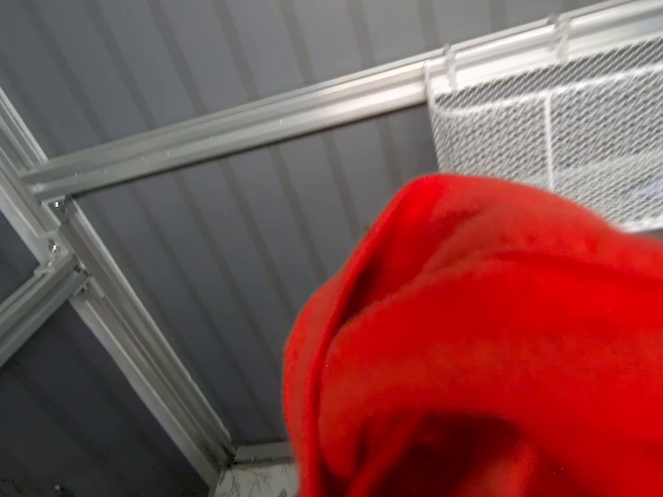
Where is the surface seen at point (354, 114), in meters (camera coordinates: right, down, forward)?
(0.021, -0.113, 0.355)

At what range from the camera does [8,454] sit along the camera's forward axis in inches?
16.02

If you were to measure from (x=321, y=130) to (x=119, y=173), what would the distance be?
207 millimetres

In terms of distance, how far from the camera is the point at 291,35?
0.346m

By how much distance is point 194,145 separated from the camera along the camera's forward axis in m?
0.389

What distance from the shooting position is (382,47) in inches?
13.42

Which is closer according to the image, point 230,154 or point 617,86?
point 617,86

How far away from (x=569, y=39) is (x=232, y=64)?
285 millimetres

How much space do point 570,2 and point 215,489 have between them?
0.711 m

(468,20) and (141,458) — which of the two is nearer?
(468,20)

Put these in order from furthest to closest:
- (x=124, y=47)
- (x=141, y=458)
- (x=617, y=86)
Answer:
(x=141, y=458)
(x=124, y=47)
(x=617, y=86)

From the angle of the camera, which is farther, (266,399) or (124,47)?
(266,399)

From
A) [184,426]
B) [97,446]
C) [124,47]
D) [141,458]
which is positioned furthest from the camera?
[184,426]

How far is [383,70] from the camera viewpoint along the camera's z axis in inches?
13.23

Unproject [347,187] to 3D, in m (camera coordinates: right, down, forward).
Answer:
(0.018, -0.061, 0.421)

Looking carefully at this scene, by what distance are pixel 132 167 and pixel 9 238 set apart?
0.154 metres

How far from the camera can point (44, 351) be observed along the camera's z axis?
0.453m

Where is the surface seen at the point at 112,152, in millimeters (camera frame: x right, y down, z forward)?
(-213, -89, 405)

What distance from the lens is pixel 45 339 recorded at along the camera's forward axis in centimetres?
45.6

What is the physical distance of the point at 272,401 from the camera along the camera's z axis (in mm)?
631

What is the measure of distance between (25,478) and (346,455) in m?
0.485

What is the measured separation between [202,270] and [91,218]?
0.135 m

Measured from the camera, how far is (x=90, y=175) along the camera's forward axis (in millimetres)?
419
